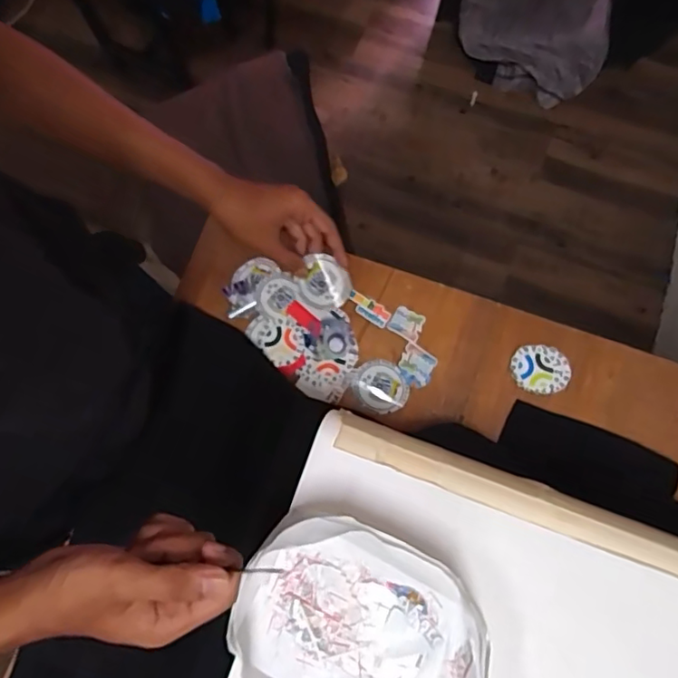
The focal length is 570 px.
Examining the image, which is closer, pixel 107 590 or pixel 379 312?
pixel 107 590

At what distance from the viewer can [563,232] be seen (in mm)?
1553

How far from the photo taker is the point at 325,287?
630 mm

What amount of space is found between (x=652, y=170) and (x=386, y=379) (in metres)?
1.390

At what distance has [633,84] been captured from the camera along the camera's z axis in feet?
5.570

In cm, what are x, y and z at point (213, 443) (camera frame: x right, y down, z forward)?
(-16.2, 13.3, 74.7)

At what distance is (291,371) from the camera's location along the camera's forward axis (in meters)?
0.689

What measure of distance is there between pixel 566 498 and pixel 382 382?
9.37 inches

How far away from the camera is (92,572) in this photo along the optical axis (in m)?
0.355

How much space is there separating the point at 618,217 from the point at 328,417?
1.371 meters

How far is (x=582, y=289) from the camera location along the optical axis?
157.3 cm

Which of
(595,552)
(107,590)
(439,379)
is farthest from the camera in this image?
(439,379)

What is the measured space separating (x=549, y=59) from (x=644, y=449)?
1.387 meters

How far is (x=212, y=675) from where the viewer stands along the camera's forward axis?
614 millimetres

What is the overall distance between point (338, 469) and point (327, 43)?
1559 millimetres

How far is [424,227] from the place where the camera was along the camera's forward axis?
5.143ft

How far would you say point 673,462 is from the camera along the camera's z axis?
669 mm

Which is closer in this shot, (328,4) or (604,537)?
(604,537)

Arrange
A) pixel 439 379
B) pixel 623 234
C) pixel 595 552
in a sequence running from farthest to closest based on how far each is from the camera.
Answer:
pixel 623 234
pixel 439 379
pixel 595 552

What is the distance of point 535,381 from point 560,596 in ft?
0.853

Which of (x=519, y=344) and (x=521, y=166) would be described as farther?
(x=521, y=166)

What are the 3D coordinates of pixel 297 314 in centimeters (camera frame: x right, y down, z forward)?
(-5.1, -3.2, 69.8)

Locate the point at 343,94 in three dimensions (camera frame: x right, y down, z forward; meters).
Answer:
(0.015, -0.746, 1.666)
